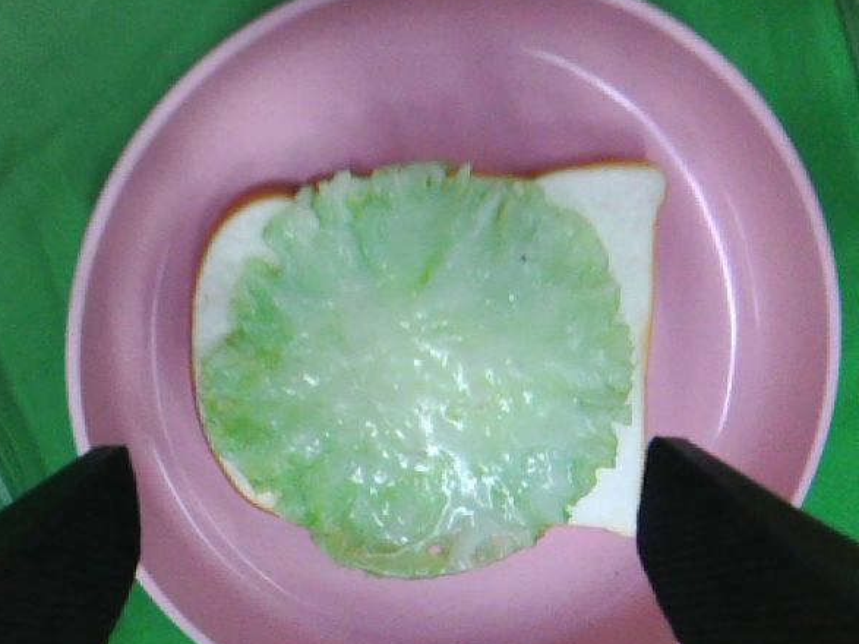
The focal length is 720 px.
| delta to the pink round plate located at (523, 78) (gripper frame) | Right 40 mm, up 59 mm, forward 111 mm |
